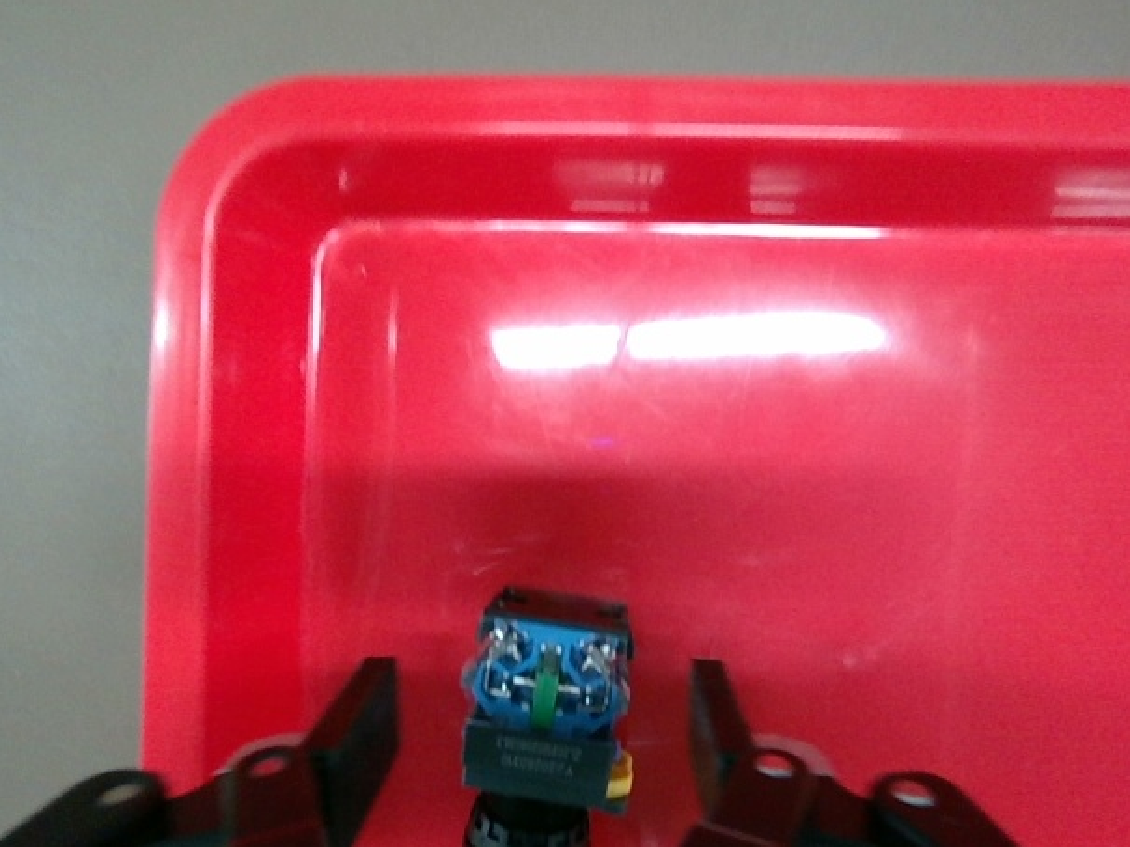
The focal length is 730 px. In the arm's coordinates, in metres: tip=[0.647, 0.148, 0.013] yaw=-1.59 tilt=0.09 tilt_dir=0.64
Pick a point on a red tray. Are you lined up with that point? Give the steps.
Red tray: at (791, 368)
Where the gripper would land: (542, 691)
Gap right in the picture ≈ 0.062 m
Gap up in the picture ≈ 0.072 m
Picture right, in the arm's axes = (cos(yaw), sin(yaw)) = (cos(-1.59), sin(-1.59)) = (-0.019, -1.000)
Picture up, in the arm's axes = (-sin(yaw), cos(yaw)) = (1.000, -0.019)
Move = gap right · picture right + gap up · picture up = 0.062 · (-0.019, -1.000) + 0.072 · (1.000, -0.019) = (0.071, -0.063) m
Goal = tip + move = (0.647, 0.148) + (0.071, -0.063) = (0.718, 0.085) m
Distance to move = √(0.071² + (-0.063)²) = 0.095 m
Lined up (within 0.02 m)? 0.095 ≥ 0.02, so no
